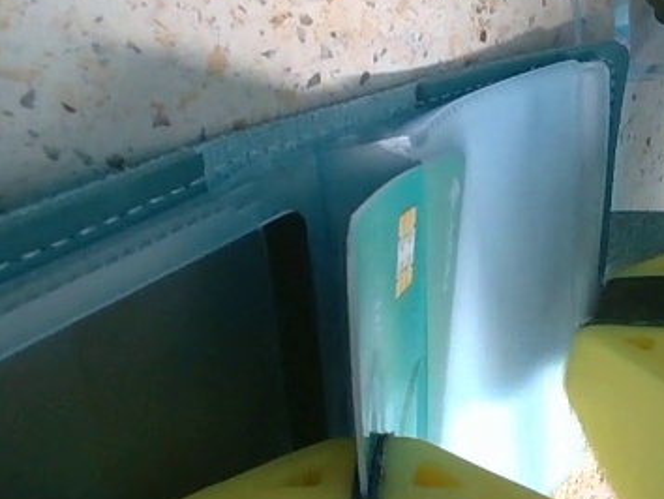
How much farther than the card holder near (42, 254) is the teal-green credit card near (406, 297) from the camera (inches)? Answer in JSON. Answer: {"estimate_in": 1.1}
How much farther than pixel (332, 89) is pixel (432, 396) from the camera (inches)? Answer in JSON. Answer: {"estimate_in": 0.9}
How much farther than pixel (68, 186) is pixel (302, 383) from the camera (inches)? Answer in JSON. Answer: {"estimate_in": 1.2}
How much farther than pixel (310, 211) is pixel (646, 488) from the camera (inches)? Answer in JSON. Answer: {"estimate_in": 0.9}
I want to know how far pixel (291, 246) is from the camera. Answer in inches. Answer in JSON. Answer: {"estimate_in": 3.9}
What is the true 3D distance from pixel (432, 396) to pixel (302, 383) (inches)? Answer in JSON. Answer: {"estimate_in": 1.0}
How much is the distance from pixel (68, 186) to the card holder near (42, 254) (inches)? Answer in JSON. Answer: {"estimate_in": 0.3}
